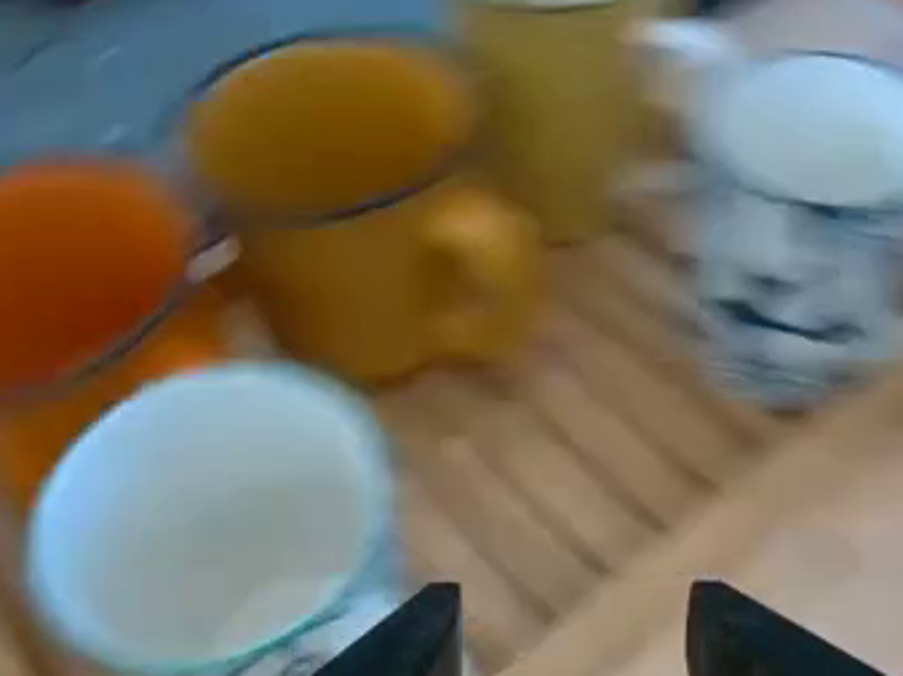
between the handle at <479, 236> and the orange mug at <17, 311>, the one farther from the fingertips is the orange mug.
To reach the amber-yellow mug at <391, 276>, the orange mug at <17, 311> would have to move horizontally in the image, toward the right.
best vertical move in the frame to get closer to the amber-yellow mug at <391, 276>: up
